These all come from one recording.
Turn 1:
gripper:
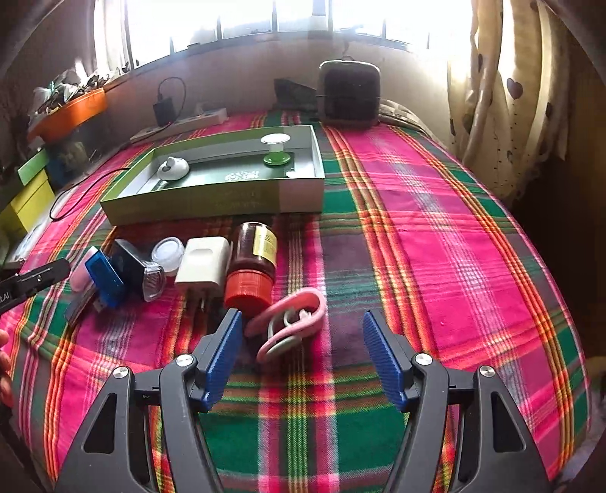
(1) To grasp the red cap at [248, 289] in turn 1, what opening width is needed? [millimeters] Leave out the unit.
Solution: 26
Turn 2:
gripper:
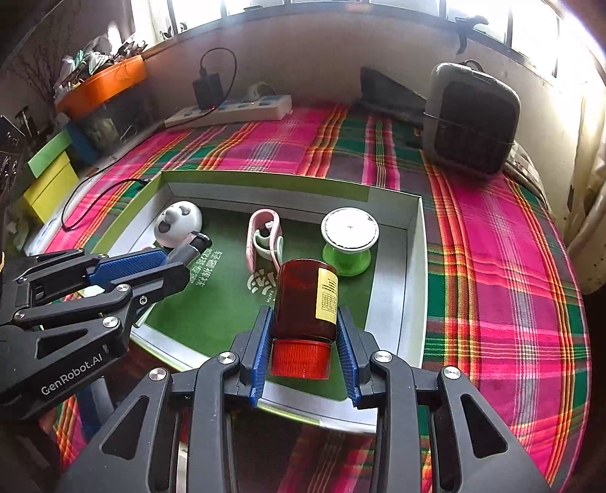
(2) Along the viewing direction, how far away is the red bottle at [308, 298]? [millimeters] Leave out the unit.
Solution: 103
